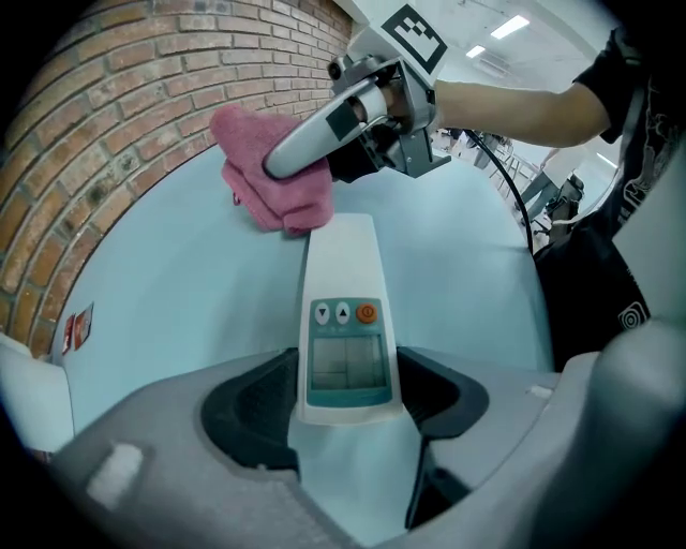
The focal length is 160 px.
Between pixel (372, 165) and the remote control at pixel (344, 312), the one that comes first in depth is the remote control at pixel (344, 312).
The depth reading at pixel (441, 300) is 0.129 m.
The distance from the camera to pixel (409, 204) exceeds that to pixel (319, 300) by 0.100 m.
